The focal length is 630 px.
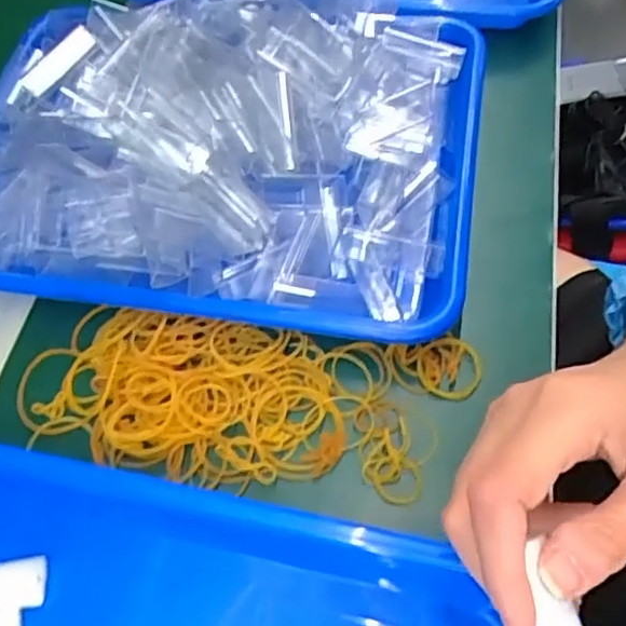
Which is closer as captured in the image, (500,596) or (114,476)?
(500,596)

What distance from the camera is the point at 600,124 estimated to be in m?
0.719

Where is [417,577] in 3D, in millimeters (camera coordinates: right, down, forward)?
(43, 110, 263)

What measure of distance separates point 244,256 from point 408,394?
11.5 cm

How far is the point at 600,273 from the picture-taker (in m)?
0.472

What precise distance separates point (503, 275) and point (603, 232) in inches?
14.33

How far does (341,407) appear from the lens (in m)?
0.327

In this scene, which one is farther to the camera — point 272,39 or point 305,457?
point 272,39

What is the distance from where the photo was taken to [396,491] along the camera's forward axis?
0.321 m

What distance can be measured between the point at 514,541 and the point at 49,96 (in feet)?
1.280

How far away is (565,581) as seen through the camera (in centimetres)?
18.9

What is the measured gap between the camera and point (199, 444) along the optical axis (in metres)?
0.316

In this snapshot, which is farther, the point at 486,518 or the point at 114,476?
the point at 114,476

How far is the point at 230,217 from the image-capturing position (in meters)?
0.358

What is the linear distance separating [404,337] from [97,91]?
0.817 ft

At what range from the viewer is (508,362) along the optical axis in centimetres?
36.3

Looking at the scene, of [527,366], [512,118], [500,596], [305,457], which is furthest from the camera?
[512,118]

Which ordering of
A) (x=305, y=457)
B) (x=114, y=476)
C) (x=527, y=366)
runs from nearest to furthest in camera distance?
(x=114, y=476) < (x=305, y=457) < (x=527, y=366)

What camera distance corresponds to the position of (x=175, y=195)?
0.343 meters

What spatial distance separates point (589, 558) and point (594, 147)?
0.616 m

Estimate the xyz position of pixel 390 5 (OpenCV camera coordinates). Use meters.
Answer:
(0.052, -0.207, 0.434)

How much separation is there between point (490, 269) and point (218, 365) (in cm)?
16.6

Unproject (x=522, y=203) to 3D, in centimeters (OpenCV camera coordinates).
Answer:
(12.7, -6.6, 39.2)
